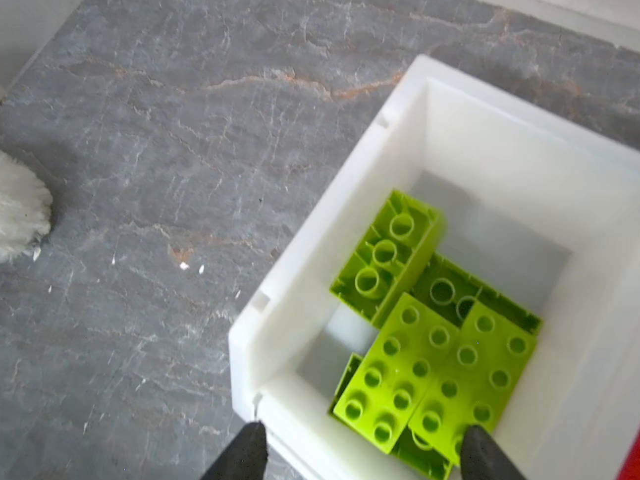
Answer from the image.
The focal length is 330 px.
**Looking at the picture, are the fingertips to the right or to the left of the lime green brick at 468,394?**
left

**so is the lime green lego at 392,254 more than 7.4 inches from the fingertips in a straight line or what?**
no

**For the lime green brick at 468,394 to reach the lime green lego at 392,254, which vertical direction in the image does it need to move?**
up

